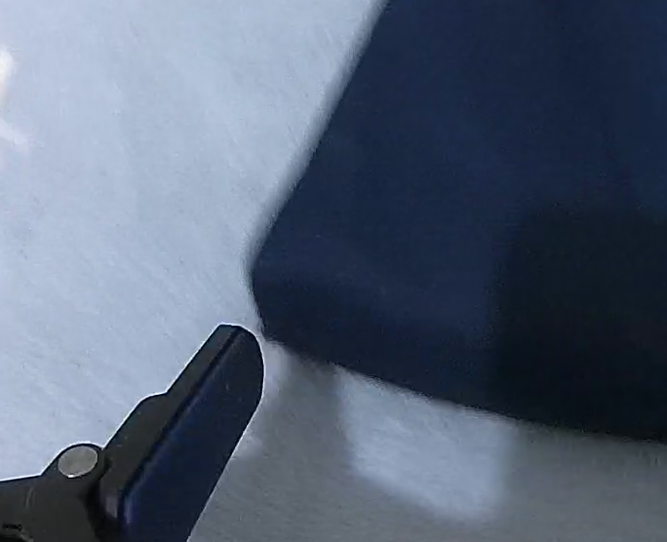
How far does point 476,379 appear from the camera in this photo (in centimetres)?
11.7

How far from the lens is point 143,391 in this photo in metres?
0.145

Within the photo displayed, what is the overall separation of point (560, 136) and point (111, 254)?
0.405 ft

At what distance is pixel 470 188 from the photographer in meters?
0.124

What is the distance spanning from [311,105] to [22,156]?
11.1cm

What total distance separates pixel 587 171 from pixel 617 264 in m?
0.022

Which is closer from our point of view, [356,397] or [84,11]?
[356,397]

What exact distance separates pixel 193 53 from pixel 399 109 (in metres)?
0.087

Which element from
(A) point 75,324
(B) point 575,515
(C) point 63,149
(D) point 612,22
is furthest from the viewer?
(C) point 63,149

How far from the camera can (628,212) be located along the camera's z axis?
0.113 metres

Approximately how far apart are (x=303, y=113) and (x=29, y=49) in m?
0.143

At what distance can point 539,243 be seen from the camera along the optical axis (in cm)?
11.6

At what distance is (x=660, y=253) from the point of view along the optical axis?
0.356 ft

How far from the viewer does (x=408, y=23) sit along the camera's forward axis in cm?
14.4

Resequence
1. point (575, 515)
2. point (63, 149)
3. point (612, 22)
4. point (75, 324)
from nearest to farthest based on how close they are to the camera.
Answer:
point (575, 515)
point (612, 22)
point (75, 324)
point (63, 149)

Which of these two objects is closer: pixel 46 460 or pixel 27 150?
pixel 46 460

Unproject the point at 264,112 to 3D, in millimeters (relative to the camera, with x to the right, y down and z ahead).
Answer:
(-21, -44, 167)

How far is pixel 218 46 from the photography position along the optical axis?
185 mm

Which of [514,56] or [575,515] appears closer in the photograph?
[575,515]

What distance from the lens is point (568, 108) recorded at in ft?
0.403

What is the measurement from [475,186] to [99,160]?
12.0cm

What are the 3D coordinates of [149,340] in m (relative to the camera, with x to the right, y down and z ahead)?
(-0.048, 0.019, 0.150)

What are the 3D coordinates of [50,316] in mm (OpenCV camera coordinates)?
(-84, 16, 163)
